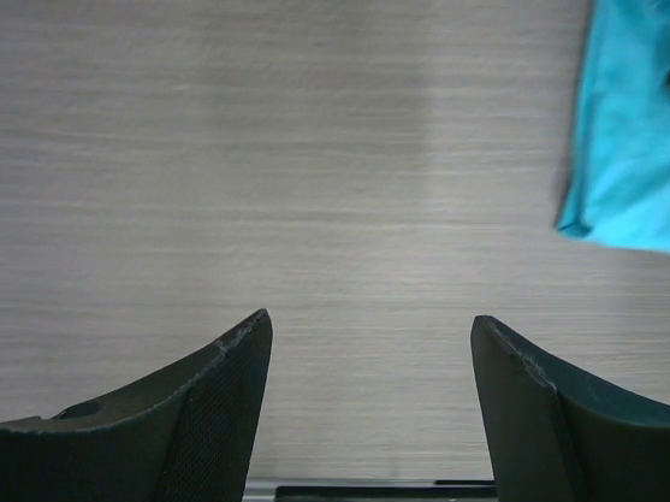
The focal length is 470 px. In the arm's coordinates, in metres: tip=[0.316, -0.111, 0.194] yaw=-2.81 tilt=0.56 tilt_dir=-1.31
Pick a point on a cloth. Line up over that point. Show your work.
Cloth: pixel (658, 184)
Where the gripper would land: (366, 208)
Gap right in the image ≈ 0.184 m
Gap up in the image ≈ 0.019 m
Image right, in the arm's axes = (cos(yaw), sin(yaw)) = (cos(-2.81), sin(-2.81)) = (-0.946, -0.326)
Image up, in the arm's axes = (-sin(yaw), cos(yaw)) = (0.326, -0.946)
Move = gap right × image right + gap up × image up = 0.184 × (-0.946, -0.326) + 0.019 × (0.326, -0.946) = (-0.168, -0.078) m
Goal = tip + move = (0.316, -0.111) + (-0.168, -0.078) = (0.148, -0.189) m
Distance to move = √((-0.168)² + (-0.078)²) = 0.185 m
Lined up to begin with (within 0.02 m)? 0.185 ≥ 0.02, so no
